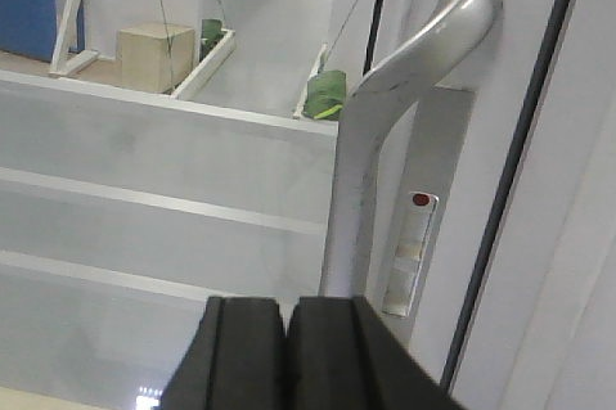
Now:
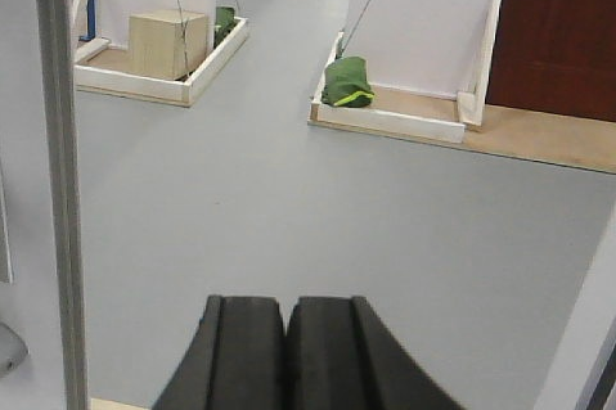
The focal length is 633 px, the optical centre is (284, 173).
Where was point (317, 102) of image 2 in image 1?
[298, 115]
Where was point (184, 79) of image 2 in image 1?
[170, 91]
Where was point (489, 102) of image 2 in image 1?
hidden
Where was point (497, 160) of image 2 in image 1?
hidden
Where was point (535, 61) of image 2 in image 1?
hidden
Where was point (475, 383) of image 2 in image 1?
hidden
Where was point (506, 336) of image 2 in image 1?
hidden
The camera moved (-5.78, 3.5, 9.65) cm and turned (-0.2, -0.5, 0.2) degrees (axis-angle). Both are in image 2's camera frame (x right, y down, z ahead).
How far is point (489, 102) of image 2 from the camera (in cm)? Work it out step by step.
In image 1: hidden, so can't triangulate
Estimated depth ≈ 307.1 cm
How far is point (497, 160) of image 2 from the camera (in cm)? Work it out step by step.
In image 1: hidden, so can't triangulate
Estimated depth ≈ 253.5 cm
